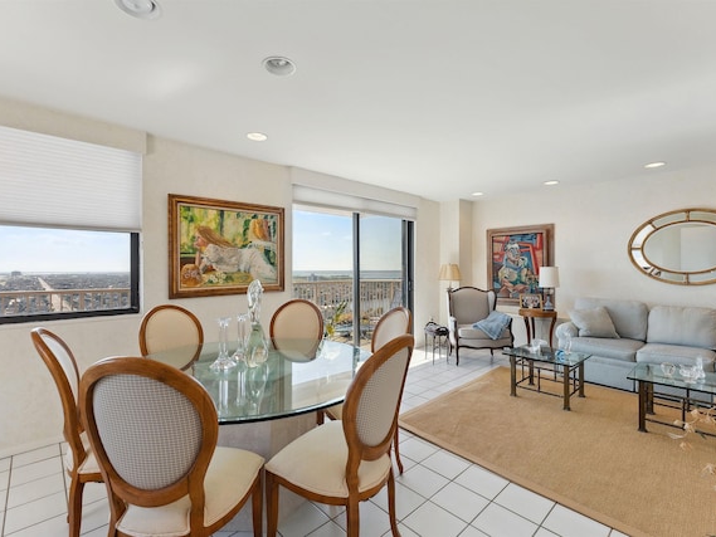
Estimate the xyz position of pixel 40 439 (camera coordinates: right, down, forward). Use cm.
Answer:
(-233, 126, 248)

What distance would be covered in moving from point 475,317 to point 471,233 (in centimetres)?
157

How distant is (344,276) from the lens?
4926mm

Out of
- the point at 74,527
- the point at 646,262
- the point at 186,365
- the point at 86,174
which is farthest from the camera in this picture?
the point at 646,262

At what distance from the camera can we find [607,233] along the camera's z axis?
4666 millimetres

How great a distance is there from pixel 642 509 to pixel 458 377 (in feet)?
7.36

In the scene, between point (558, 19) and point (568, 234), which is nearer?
point (558, 19)

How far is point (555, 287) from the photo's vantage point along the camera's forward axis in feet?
15.9

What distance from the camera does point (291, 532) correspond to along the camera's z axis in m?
1.76

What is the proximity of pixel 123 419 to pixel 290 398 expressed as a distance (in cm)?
75

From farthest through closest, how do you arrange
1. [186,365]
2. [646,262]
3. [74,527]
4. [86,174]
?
1. [646,262]
2. [86,174]
3. [186,365]
4. [74,527]

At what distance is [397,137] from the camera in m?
3.05

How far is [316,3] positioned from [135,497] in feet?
6.77

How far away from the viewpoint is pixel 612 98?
7.83ft

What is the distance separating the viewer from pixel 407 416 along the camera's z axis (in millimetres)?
3072

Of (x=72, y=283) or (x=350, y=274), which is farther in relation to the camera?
(x=350, y=274)

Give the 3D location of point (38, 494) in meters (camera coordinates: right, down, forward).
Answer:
(-1.87, 1.33, 1.98)

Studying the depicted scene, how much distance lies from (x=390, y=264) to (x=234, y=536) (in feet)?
13.7

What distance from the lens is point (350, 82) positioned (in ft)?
7.00

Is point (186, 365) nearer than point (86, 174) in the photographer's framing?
Yes

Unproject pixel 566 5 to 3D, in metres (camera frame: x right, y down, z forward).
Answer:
(0.91, -1.15, 1.54)

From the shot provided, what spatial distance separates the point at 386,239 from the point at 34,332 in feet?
14.4

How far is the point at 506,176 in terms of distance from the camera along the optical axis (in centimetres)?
436
